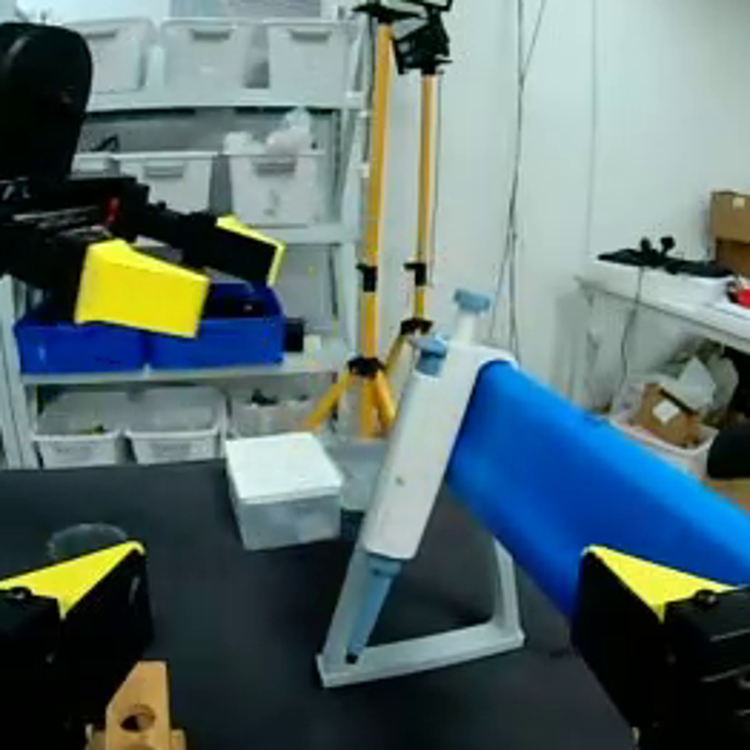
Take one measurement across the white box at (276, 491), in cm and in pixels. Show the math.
Physical span ≈ 10.6 cm
Endpoints: (233, 497), (341, 483)
Span in the image = √((341 − 233)² + (497 − 483)²) = 109 px
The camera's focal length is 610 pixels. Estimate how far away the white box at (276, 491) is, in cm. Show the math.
Depth = focal length × physical span ÷ span in the image = 610 × 10.6 ÷ 109 = 59.3 cm
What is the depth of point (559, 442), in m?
0.23
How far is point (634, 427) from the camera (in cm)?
218.5
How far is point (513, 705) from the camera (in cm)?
37.4
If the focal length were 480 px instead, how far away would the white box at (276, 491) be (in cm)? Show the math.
Depth = focal length × physical span ÷ span in the image = 480 × 10.6 ÷ 109 = 46.7 cm
